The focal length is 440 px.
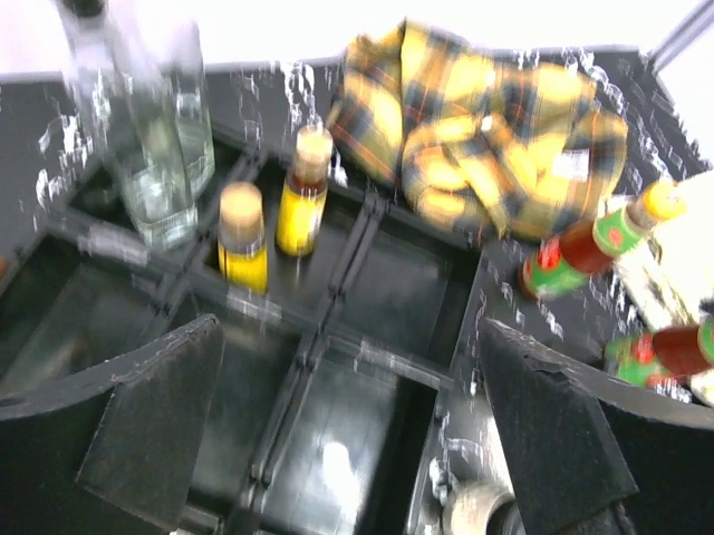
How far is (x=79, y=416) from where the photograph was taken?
0.233ft

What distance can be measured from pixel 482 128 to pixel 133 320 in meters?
0.44

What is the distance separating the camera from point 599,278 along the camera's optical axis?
0.53 meters

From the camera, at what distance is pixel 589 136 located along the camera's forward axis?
56.6 centimetres

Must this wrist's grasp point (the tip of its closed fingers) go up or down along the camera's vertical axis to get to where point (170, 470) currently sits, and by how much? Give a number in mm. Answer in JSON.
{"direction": "down", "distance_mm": 30}

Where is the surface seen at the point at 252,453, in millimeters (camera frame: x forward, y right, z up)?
(384, -94, -161)

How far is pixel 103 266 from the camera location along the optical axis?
390 mm

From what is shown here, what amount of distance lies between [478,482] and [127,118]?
42.7 centimetres

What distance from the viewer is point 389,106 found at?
51.2 centimetres

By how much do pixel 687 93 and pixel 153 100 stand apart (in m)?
0.81

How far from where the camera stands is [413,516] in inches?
12.68

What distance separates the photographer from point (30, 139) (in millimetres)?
450

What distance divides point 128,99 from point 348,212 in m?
0.25

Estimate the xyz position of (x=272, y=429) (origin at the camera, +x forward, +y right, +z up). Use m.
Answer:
(0.324, -0.064, -0.118)

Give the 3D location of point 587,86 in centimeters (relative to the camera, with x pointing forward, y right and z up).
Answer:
(53.4, 28.4, 23.0)

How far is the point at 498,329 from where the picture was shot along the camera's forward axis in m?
0.13

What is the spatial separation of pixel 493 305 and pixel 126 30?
41.5cm

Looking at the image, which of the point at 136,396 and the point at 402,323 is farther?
the point at 402,323

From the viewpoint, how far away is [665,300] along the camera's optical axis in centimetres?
50.5

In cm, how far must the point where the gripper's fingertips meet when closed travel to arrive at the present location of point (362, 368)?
29.0

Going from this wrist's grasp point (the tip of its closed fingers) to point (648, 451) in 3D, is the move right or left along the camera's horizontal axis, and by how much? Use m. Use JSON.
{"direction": "right", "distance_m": 0.045}

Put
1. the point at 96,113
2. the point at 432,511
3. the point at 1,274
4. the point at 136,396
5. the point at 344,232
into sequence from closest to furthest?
the point at 136,396 → the point at 96,113 → the point at 1,274 → the point at 432,511 → the point at 344,232

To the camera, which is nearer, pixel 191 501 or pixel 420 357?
pixel 191 501

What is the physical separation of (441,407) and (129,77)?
32.5cm

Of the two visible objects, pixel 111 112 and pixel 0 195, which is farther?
pixel 0 195

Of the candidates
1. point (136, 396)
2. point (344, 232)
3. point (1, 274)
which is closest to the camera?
point (136, 396)

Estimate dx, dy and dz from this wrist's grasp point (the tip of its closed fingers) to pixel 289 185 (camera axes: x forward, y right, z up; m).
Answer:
(0.216, -0.056, 0.092)
